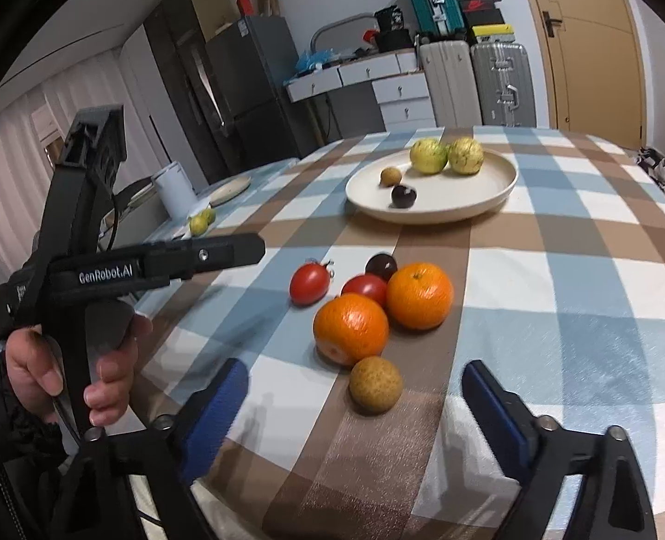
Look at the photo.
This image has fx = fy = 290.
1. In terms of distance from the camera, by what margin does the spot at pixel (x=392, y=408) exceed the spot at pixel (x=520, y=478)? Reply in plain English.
In this image, the spot at pixel (x=392, y=408) is behind the spot at pixel (x=520, y=478) by roughly 8.9 cm.
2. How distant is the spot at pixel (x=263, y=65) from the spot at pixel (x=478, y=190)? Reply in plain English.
The segment joining the spot at pixel (x=478, y=190) and the spot at pixel (x=263, y=65) has a length of 241.1 cm.
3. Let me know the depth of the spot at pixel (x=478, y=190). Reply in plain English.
In this image, the depth of the spot at pixel (x=478, y=190) is roughly 28.7 cm.
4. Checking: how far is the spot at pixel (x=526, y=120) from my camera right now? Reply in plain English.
The spot at pixel (x=526, y=120) sits 127.5 cm from the camera.
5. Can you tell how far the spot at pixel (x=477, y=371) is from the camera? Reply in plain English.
The spot at pixel (x=477, y=371) has a depth from the camera of 8.9 cm.
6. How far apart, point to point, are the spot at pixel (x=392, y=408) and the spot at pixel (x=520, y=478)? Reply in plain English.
The actual distance between the spot at pixel (x=392, y=408) and the spot at pixel (x=520, y=478) is close to 9.3 cm.
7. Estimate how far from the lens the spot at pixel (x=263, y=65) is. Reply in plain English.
The depth of the spot at pixel (x=263, y=65) is 188.0 cm.
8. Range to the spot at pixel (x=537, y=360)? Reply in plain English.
From the viewpoint of this photo, the spot at pixel (x=537, y=360) is 12.5 cm away.
